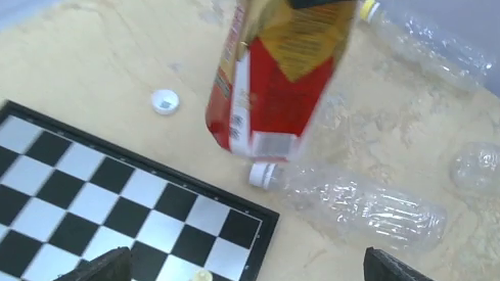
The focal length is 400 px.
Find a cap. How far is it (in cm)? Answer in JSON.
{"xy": [165, 100], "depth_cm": 48.5}
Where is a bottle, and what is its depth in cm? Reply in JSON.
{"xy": [335, 197], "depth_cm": 47.1}
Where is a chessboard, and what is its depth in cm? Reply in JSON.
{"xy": [40, 195], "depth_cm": 38.2}
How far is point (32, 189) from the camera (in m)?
0.38
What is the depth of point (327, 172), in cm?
48.5
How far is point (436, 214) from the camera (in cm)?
41.1
